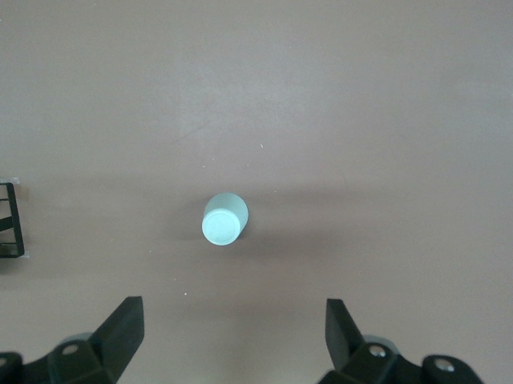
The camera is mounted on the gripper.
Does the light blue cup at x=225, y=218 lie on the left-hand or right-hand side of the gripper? Left.
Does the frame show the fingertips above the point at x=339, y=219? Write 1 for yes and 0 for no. 0.
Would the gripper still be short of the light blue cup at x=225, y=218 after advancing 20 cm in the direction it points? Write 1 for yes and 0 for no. 1
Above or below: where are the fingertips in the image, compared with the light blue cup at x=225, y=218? Below.
